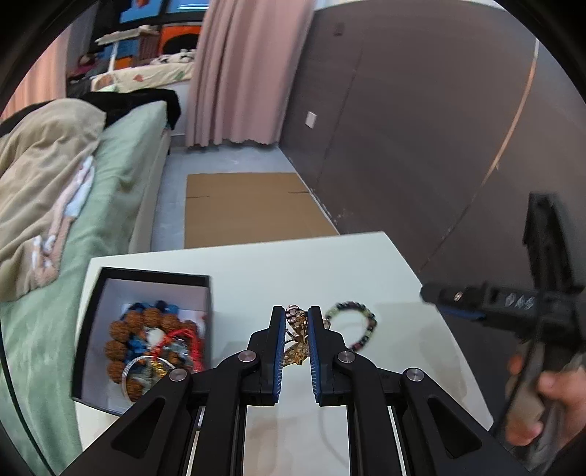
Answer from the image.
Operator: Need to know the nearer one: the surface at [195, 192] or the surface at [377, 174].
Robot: The surface at [377, 174], it seems.
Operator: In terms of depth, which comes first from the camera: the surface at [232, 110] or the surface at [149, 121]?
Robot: The closer one is the surface at [149, 121].
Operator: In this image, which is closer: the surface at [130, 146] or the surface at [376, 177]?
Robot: The surface at [130, 146].
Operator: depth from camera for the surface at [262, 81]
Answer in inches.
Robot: The surface at [262, 81] sits about 44.9 in away.
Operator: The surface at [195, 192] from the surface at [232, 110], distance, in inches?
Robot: Approximately 26.9 in.
